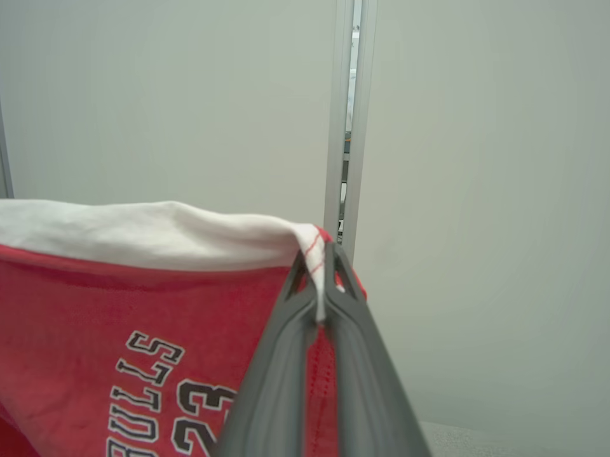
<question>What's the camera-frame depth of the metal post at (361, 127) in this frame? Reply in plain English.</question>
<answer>Around 68.1cm.</answer>
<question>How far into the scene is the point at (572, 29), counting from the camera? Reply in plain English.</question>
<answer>Roughly 54.4cm from the viewpoint.</answer>
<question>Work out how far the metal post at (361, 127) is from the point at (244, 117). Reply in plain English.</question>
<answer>About 27.3cm.</answer>
